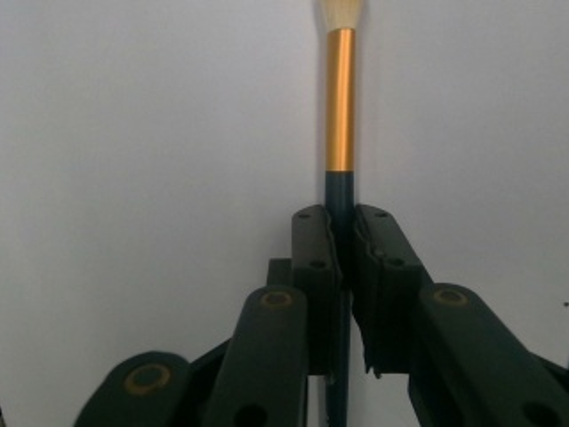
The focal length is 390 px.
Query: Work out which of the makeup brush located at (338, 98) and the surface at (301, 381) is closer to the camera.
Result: the surface at (301, 381)
